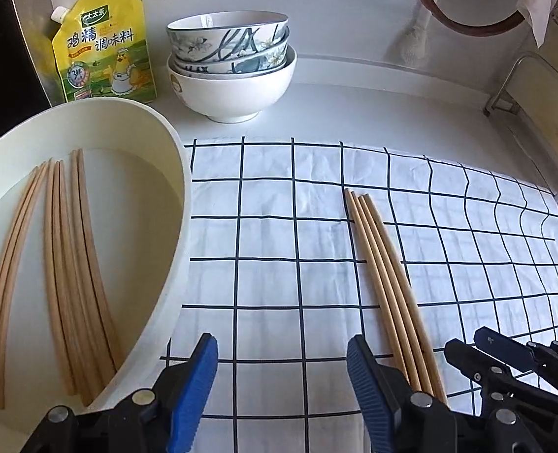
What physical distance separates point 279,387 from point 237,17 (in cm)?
36.2

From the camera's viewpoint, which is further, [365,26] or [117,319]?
[365,26]

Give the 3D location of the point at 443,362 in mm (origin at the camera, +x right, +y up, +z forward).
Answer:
(131, -103, 194)

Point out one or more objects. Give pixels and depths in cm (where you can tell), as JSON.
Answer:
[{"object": "checked cloth", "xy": [283, 229], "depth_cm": 24.8}, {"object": "white tray", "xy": [165, 279]}]

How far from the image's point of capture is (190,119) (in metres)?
0.33

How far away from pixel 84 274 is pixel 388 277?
0.23m

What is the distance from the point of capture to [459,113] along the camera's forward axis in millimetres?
410

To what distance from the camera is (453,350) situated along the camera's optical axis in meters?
0.16

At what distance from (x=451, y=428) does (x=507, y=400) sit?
0.08 metres

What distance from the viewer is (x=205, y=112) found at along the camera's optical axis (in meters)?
0.29

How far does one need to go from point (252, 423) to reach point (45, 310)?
172 millimetres

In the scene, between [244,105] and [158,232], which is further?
[244,105]

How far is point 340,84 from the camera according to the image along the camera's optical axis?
398mm

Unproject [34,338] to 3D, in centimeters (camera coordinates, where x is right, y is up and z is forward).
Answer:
(-18.0, -7.4, 15.5)

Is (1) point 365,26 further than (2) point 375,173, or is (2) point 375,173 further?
(1) point 365,26

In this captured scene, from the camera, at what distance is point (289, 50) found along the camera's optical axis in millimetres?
284

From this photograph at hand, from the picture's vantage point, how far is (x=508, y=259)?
254 mm

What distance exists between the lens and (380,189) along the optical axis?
0.28m
